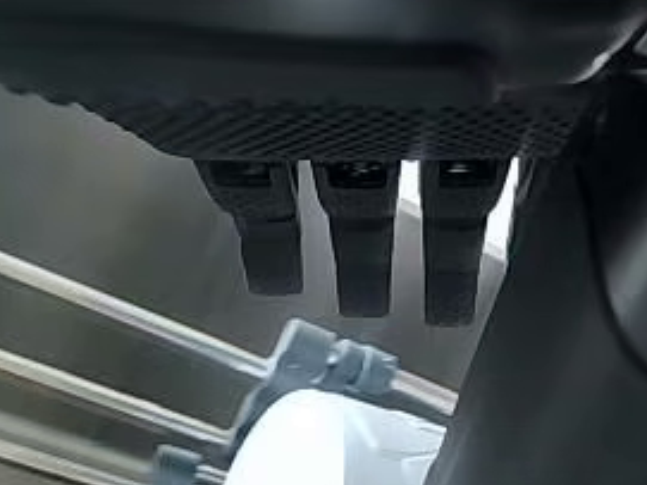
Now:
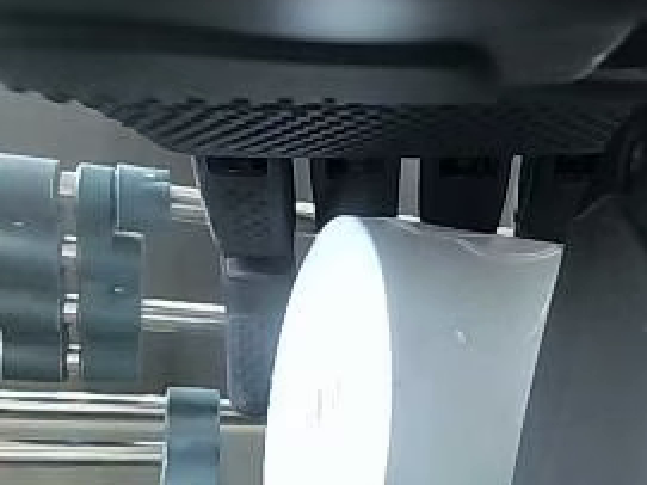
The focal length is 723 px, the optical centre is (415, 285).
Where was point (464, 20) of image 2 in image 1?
on the gripper
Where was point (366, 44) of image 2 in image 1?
on the gripper
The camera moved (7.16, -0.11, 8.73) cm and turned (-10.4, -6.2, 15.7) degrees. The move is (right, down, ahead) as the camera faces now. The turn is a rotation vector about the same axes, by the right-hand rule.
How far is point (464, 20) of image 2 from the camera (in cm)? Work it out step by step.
In image 1: it moves with the camera, so can't triangulate
Depth by eye ≈ 5.5 cm
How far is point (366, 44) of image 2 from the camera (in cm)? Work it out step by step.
In image 1: it moves with the camera, so can't triangulate
Depth by eye ≈ 5.7 cm
